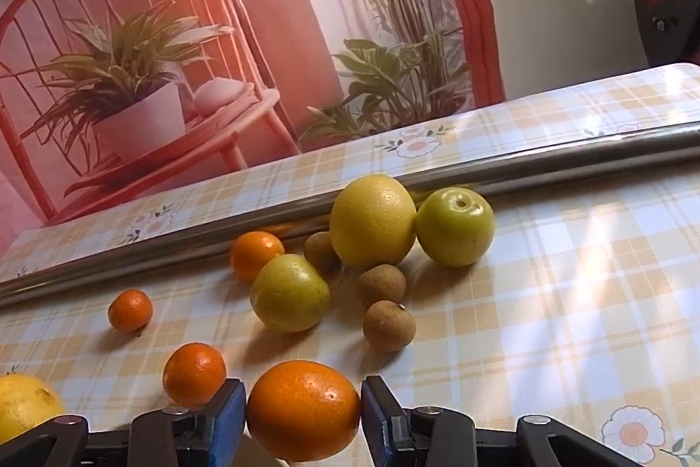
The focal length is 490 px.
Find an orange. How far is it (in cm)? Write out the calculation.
Pixel: (301, 412)
Edges: (302, 360), (302, 461)
Span in pixels = 461 - 360 = 101 px
Real span: about 2.9 cm
Depth = focal length * real span / span in pixels = 490 * 2.9 / 101 = 14.1 cm
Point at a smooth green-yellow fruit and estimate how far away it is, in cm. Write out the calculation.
Pixel: (290, 292)
Edges: (264, 265), (313, 326)
Span in pixels = sqrt((313 - 264)^2 + (326 - 265)^2) = 78 px
Real span: about 4.5 cm
Depth = focal length * real span / span in pixels = 490 * 4.5 / 78 = 28.3 cm
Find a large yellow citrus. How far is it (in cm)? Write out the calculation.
Pixel: (375, 213)
Edges: (373, 174), (373, 266)
Span in pixels = 266 - 174 = 92 px
Real span: about 5.6 cm
Depth = focal length * real span / span in pixels = 490 * 5.6 / 92 = 29.8 cm
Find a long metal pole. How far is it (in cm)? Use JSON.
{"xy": [542, 174], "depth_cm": 29.7}
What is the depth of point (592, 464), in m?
0.070
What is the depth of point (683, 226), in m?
0.236
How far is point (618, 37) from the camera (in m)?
1.078
